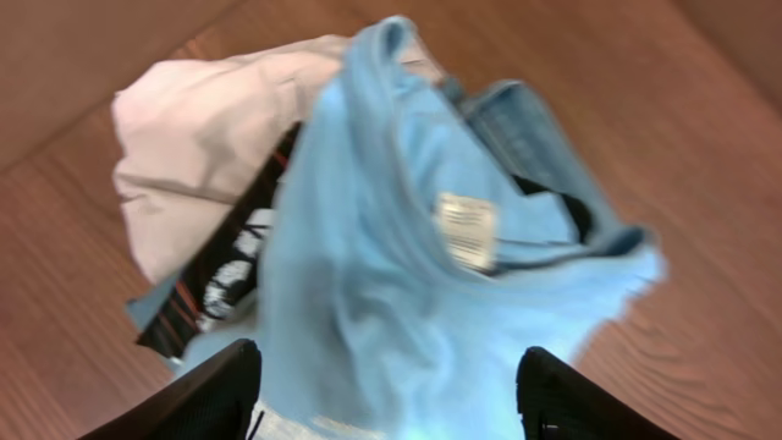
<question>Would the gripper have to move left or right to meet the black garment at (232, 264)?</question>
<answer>Should be left.</answer>
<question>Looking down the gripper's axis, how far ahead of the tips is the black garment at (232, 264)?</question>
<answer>Around 12.4 cm forward.</answer>
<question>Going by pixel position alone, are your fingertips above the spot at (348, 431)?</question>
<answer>Yes.</answer>
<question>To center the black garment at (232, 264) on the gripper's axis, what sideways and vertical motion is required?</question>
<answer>Go 9.2 cm left and 5.2 cm down.</answer>
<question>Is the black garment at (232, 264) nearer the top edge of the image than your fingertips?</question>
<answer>Yes.</answer>
